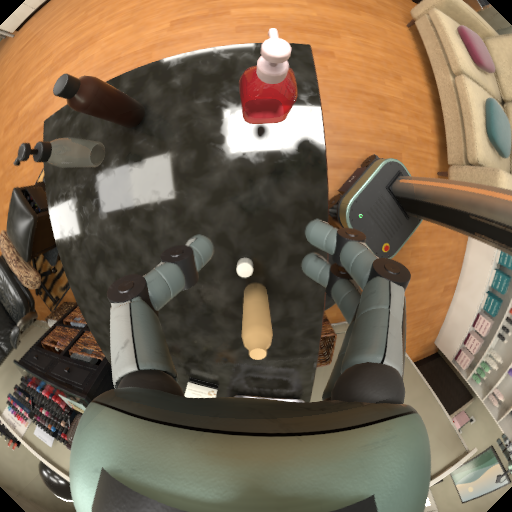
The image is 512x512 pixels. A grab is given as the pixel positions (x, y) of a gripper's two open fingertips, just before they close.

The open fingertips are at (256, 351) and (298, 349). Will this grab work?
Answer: No

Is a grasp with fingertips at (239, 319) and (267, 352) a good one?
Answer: Yes

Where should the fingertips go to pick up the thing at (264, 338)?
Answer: [[234, 335], [279, 334]]

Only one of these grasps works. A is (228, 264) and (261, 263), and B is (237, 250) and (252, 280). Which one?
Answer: A

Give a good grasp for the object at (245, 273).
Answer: [[228, 267], [262, 263]]

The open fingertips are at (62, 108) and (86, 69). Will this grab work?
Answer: Yes

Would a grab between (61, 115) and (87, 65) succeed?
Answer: Yes

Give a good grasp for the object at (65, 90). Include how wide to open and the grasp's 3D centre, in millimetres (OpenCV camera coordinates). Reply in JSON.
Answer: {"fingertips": [[69, 111], [90, 71]], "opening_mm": 55, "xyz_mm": [-212, -198, 125]}

